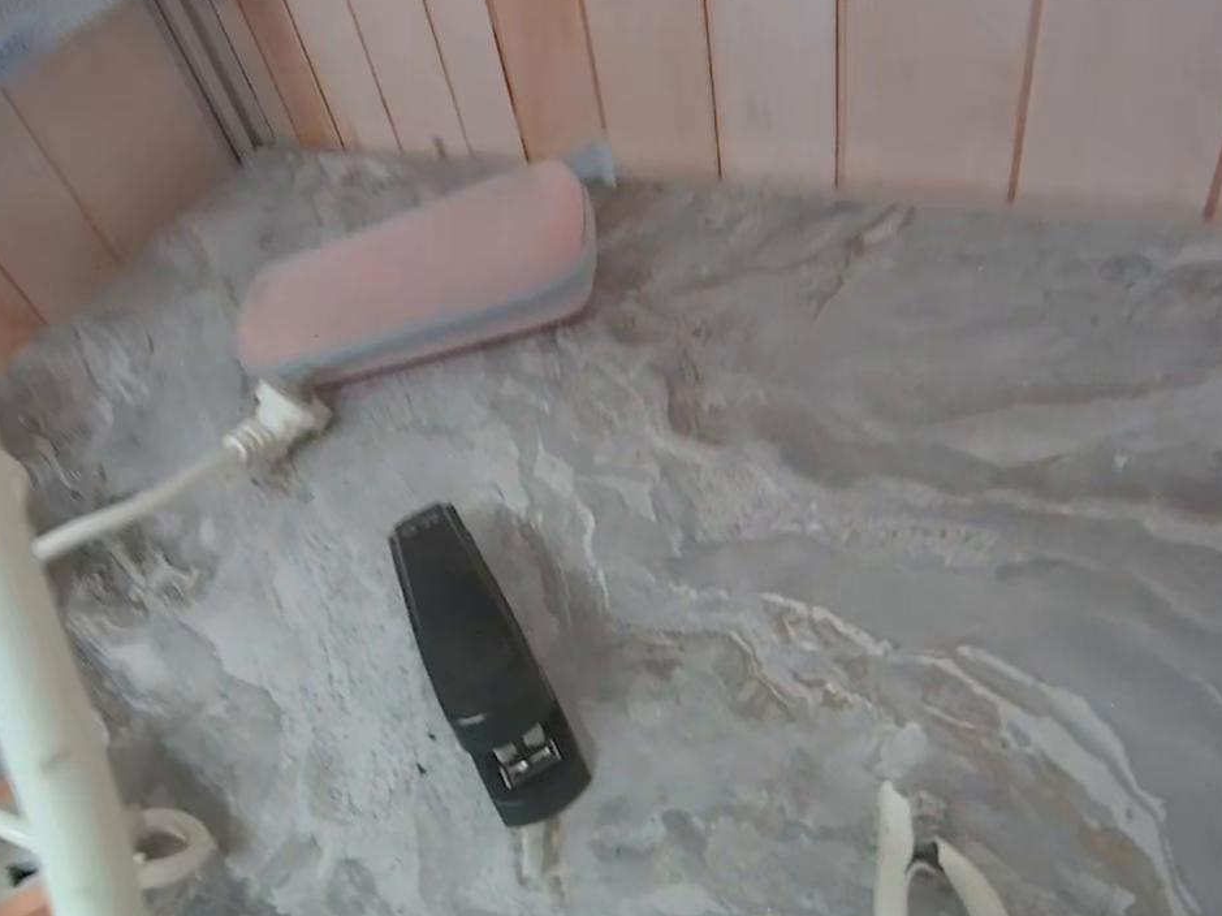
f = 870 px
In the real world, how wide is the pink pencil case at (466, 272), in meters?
0.071 metres
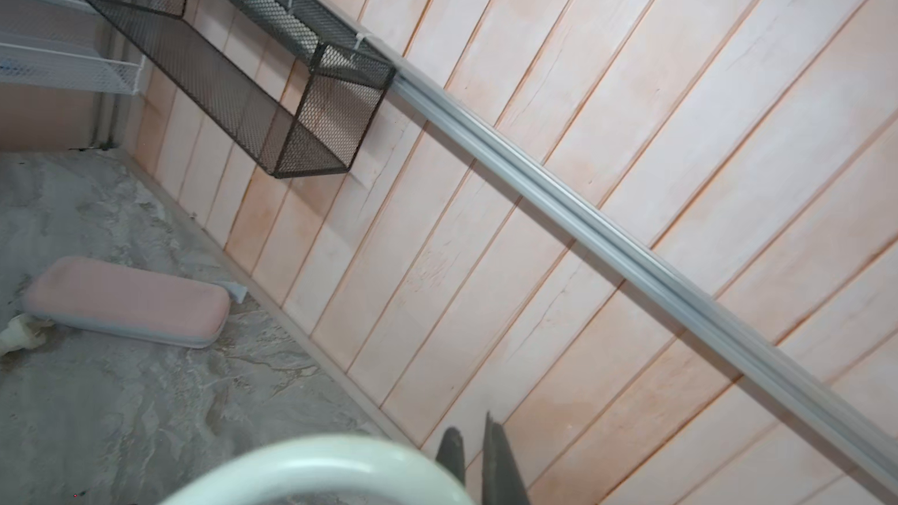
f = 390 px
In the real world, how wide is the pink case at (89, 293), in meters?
0.072 metres
